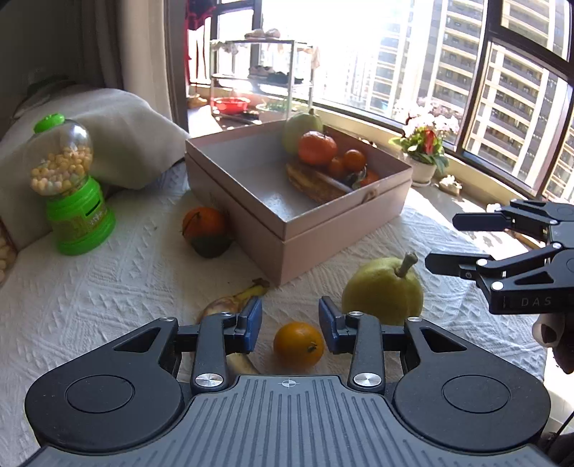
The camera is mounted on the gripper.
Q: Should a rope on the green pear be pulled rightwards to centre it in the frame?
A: no
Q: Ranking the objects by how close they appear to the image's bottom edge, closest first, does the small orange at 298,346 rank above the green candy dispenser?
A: yes
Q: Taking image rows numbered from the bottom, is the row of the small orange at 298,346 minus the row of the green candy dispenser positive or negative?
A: negative
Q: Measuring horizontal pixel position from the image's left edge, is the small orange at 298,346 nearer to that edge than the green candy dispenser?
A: no
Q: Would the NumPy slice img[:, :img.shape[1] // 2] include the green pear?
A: no
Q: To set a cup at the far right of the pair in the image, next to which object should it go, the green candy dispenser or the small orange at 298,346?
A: the small orange
